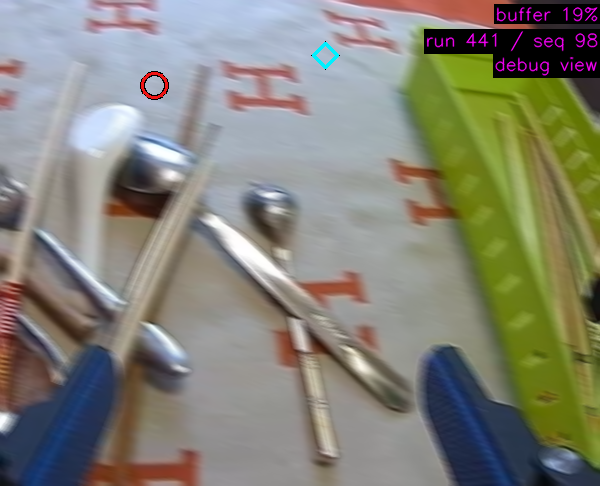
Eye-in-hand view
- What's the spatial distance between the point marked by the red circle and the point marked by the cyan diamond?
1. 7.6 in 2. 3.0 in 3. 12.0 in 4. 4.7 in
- 4
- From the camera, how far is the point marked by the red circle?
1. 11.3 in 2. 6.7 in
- 1
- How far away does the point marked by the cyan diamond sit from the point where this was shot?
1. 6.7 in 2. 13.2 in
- 2
